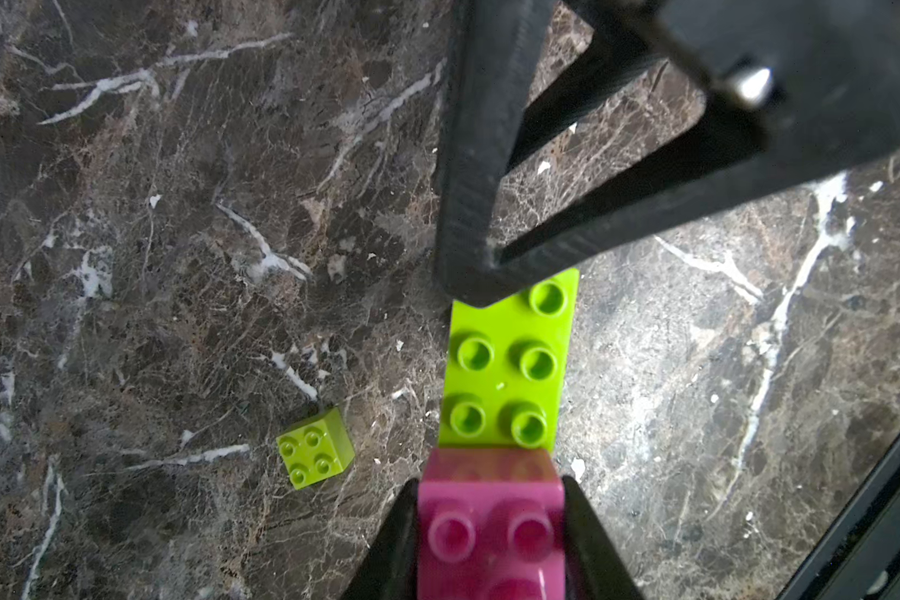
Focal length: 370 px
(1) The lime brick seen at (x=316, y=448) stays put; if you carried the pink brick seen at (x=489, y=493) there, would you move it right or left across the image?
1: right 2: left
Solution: 2
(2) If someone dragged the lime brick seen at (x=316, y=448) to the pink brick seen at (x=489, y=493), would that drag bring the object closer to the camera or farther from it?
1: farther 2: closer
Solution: 2
